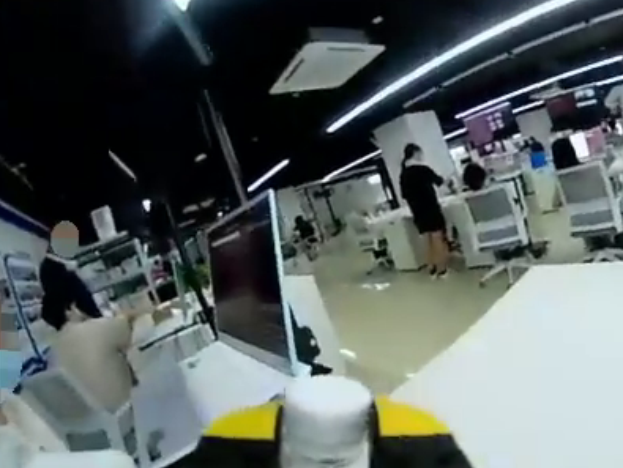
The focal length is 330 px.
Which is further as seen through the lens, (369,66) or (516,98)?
(516,98)

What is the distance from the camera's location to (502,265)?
273.1 centimetres

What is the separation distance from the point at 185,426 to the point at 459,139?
5.79 metres

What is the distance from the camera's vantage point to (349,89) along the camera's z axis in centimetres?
415.0

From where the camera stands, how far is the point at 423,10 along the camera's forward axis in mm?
2567

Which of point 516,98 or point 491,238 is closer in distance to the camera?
point 491,238

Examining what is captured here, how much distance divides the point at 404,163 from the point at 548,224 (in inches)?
83.45

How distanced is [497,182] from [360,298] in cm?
208.6

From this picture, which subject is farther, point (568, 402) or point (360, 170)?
point (360, 170)

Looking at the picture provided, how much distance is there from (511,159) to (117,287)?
5.21 m

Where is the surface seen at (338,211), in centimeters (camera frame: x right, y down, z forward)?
(43.5, -36.1, 536.9)

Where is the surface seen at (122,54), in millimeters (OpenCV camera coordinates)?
(-1464, -1414, 1973)

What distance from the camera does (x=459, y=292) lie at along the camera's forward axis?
283.7 cm

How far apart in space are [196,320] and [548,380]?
1.33 m

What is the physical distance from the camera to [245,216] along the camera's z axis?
495mm

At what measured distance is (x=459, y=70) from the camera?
14.051ft

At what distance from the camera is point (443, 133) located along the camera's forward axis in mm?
5291

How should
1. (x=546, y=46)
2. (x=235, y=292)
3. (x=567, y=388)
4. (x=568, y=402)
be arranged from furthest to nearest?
(x=546, y=46)
(x=235, y=292)
(x=567, y=388)
(x=568, y=402)

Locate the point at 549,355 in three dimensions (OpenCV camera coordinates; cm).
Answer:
(40.0, 19.8, 42.2)

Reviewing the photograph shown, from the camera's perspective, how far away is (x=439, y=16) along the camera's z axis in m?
2.70

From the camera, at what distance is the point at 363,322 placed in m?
3.01

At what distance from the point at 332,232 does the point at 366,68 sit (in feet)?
8.81

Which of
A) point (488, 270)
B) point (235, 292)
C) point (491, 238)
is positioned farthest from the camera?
point (488, 270)
